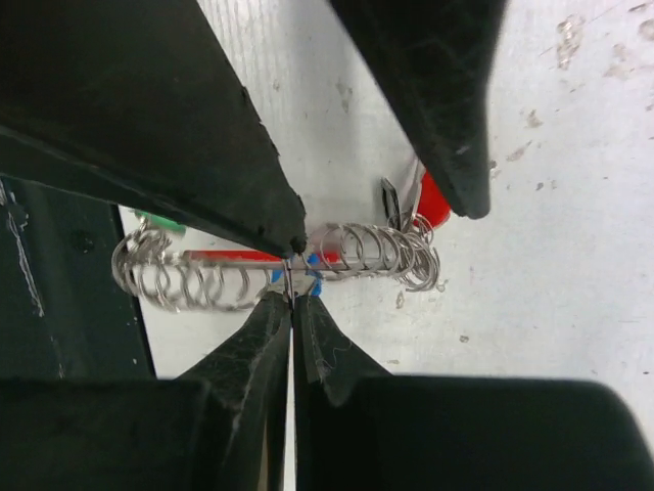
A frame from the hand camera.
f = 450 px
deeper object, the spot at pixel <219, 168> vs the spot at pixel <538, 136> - The spot at pixel <538, 136>
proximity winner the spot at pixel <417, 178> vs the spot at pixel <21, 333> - The spot at pixel <417, 178>
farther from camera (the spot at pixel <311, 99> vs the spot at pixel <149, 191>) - The spot at pixel <311, 99>
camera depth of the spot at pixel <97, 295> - 26.6 centimeters
